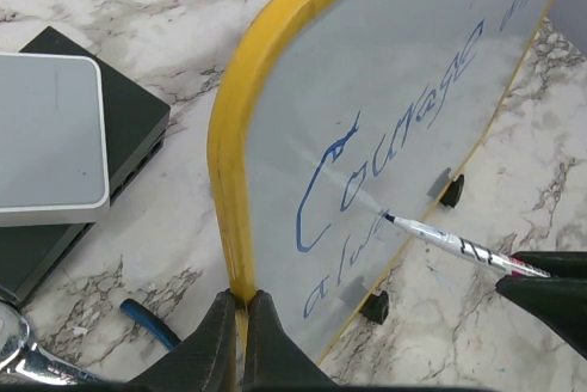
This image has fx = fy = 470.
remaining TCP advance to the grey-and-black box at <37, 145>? Approximately 13.4cm.
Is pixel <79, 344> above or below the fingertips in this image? Pixel <79, 344> appears below the fingertips in the image.
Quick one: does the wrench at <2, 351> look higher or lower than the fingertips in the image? The wrench at <2, 351> is lower in the image.
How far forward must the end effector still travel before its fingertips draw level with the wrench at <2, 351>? Approximately 5.2cm.
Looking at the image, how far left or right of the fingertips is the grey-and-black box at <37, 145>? 12.5cm left, more or less.
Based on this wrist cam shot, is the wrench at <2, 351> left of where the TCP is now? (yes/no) yes
